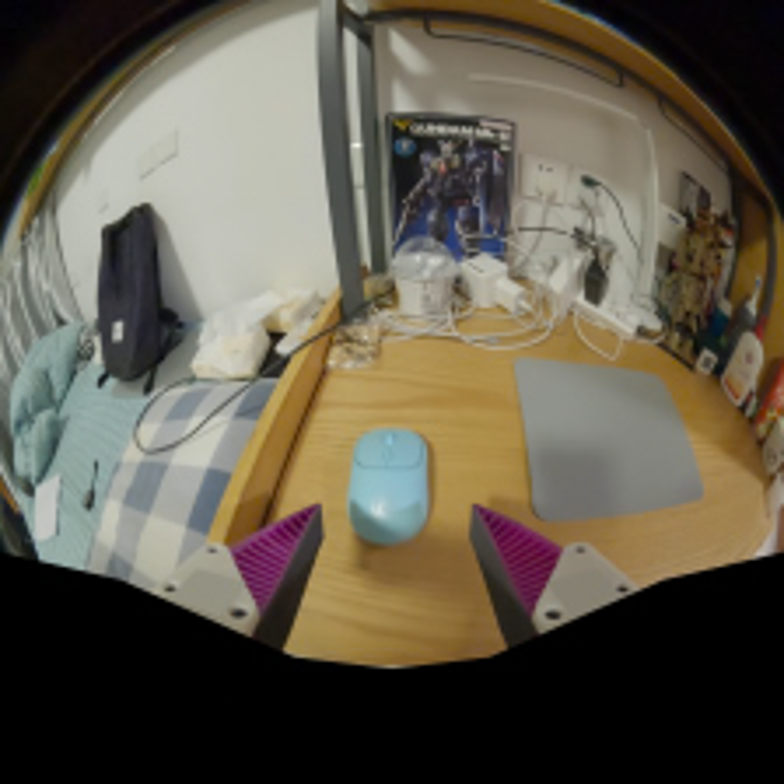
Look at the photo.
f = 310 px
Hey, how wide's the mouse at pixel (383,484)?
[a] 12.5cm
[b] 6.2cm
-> [b] 6.2cm
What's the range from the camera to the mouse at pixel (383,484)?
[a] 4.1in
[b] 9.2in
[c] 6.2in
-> [b] 9.2in
